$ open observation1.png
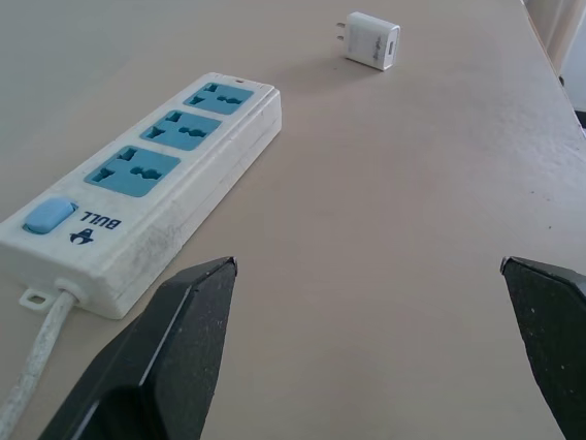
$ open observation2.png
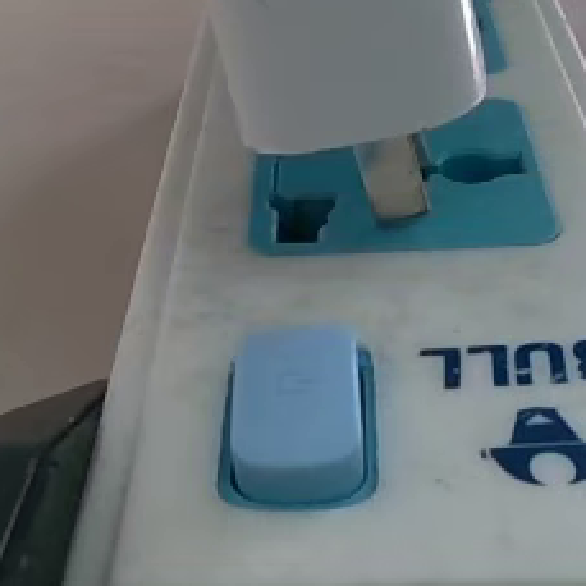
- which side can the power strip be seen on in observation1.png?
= left
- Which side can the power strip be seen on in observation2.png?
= right
